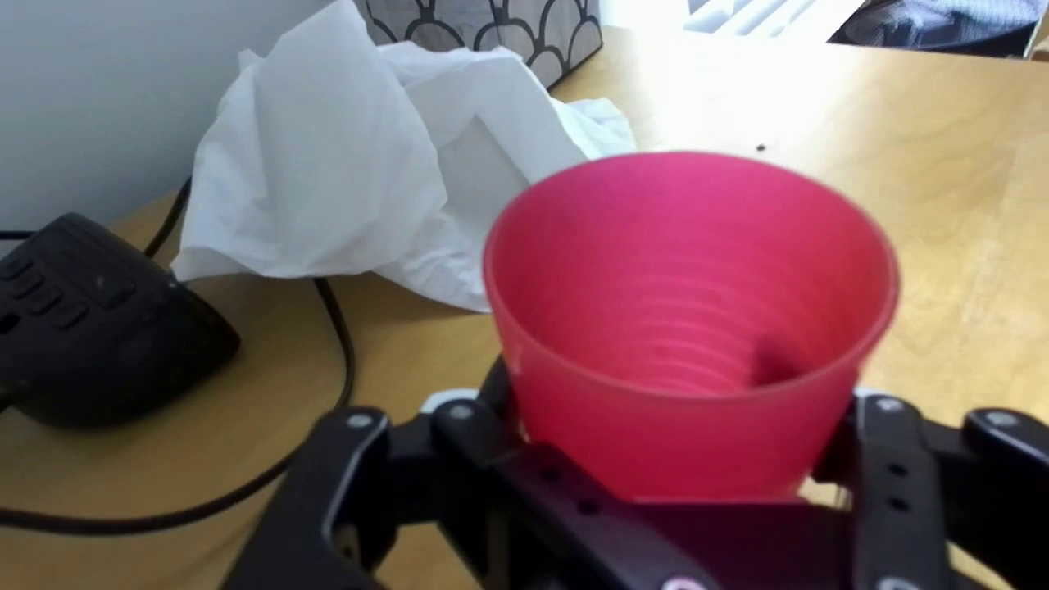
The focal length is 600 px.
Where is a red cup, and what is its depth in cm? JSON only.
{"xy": [693, 281], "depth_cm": 14.5}
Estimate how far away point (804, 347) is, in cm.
13.0
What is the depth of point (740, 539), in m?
0.088
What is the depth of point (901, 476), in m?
0.092
